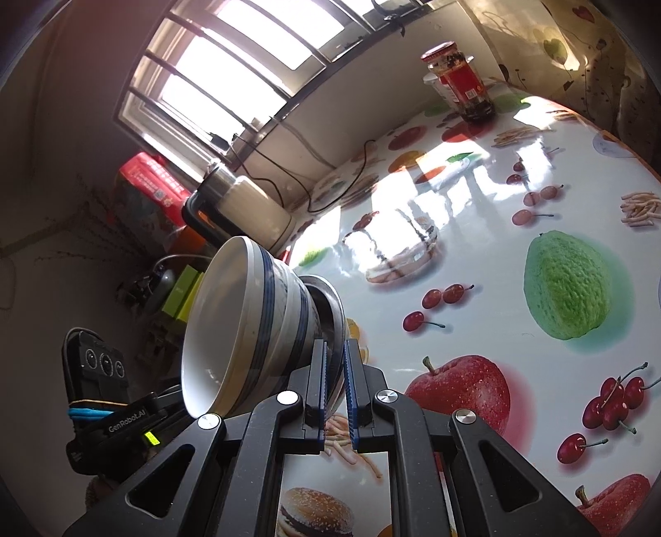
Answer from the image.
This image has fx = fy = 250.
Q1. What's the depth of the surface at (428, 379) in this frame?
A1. It's about 16.8 cm away.

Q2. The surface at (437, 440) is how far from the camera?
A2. I'd say 6.1 cm.

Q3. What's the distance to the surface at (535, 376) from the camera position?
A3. Looks like 11.0 cm.

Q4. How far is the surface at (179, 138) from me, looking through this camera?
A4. Somewhere near 67.7 cm.

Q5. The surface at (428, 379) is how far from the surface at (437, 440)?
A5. ~11.7 cm

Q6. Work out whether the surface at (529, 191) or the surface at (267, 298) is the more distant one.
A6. I think the surface at (529, 191).

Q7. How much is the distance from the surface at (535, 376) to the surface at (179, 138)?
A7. Best guess: 103.2 cm.

